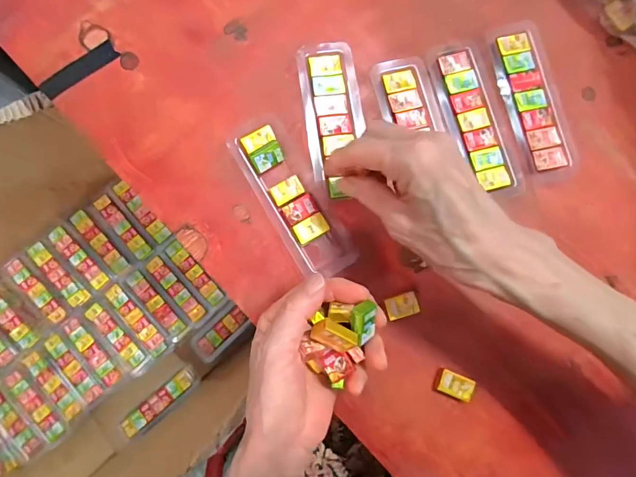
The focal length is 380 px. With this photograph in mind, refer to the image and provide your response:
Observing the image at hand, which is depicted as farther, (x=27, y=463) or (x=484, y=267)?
(x=27, y=463)

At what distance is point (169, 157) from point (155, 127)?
28 mm

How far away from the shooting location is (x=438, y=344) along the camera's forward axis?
0.311 m

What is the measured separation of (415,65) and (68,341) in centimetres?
63.0

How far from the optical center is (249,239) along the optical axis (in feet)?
0.985

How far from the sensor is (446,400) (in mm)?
308

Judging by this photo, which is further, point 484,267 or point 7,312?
point 7,312

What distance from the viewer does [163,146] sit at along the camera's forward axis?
29.5 cm

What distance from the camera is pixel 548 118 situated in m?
0.324

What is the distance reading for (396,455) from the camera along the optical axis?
302 millimetres

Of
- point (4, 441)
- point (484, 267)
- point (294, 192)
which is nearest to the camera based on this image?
point (484, 267)

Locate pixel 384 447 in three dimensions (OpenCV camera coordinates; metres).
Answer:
(0.050, 0.158, 0.301)

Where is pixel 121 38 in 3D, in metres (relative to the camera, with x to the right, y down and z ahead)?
(-0.166, -0.169, 0.300)

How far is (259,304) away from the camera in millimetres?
298

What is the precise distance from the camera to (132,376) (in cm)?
60.0

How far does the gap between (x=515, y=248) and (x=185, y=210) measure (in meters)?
0.228

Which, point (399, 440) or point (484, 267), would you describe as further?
point (399, 440)

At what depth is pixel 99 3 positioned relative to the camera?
0.986ft

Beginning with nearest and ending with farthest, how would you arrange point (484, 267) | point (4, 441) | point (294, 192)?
point (484, 267) → point (294, 192) → point (4, 441)

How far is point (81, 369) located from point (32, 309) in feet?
0.425

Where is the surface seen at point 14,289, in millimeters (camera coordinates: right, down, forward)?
(-496, 84, 588)

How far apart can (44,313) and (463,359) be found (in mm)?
618

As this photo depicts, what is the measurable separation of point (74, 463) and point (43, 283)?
294 millimetres
